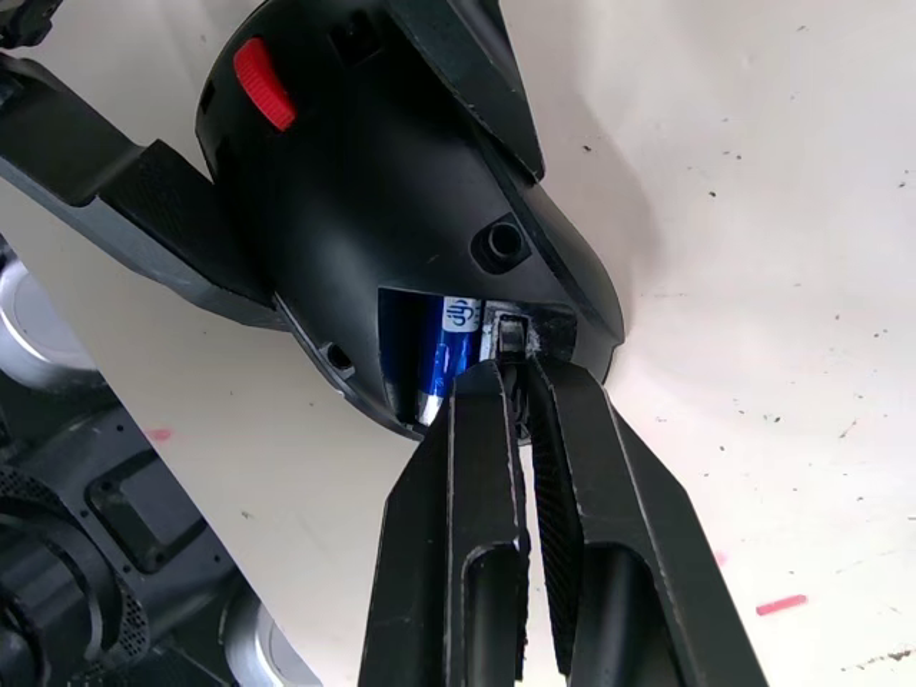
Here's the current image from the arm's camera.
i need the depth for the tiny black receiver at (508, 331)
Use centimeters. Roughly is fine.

10 centimeters or so.

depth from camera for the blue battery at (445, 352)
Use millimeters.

It's roughly 109 millimeters from the lens.

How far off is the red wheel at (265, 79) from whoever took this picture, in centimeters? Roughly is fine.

That's 10 centimeters.

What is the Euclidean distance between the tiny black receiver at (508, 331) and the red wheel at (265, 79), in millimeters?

About 63 millimeters apart.

